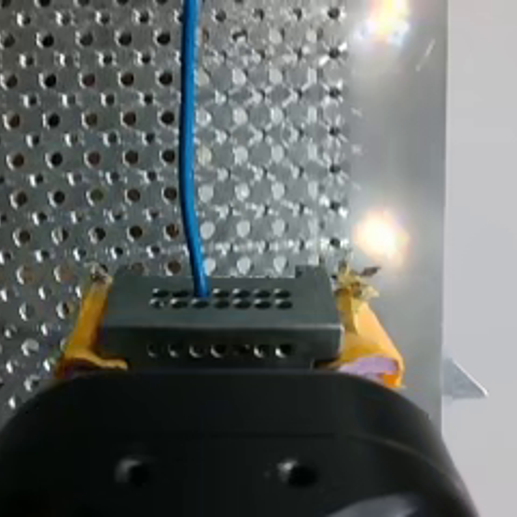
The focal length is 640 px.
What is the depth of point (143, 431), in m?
0.078
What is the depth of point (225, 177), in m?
0.354
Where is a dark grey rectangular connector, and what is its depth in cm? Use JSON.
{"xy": [266, 322], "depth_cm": 11.7}
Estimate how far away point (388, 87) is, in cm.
35.0
